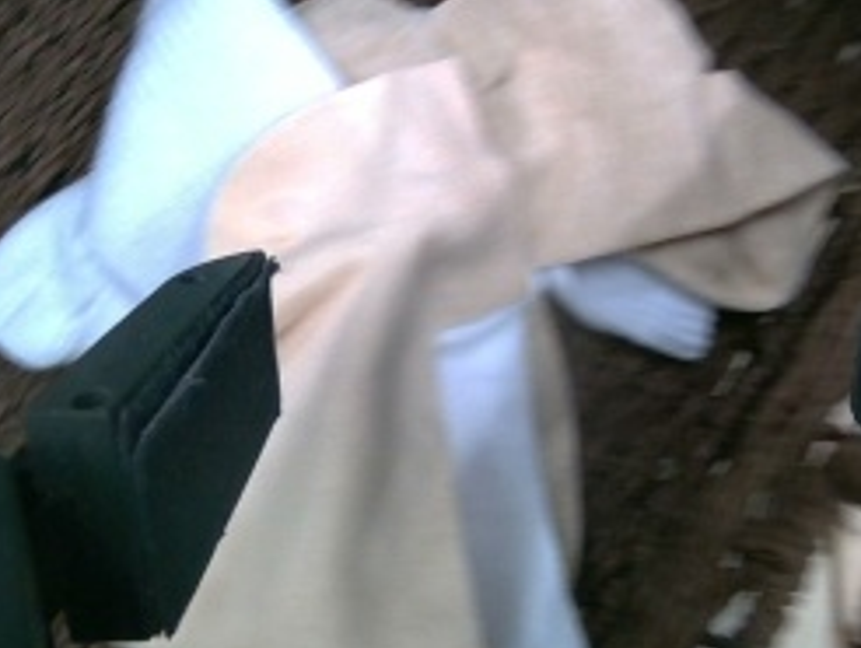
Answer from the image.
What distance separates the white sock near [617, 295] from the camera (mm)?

202 millimeters.

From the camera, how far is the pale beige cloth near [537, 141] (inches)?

8.0 inches.

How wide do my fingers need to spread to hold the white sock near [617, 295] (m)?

0.019 meters.

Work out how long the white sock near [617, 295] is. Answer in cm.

4.8 centimeters.

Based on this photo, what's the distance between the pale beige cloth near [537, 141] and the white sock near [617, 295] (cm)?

4.6 centimeters.

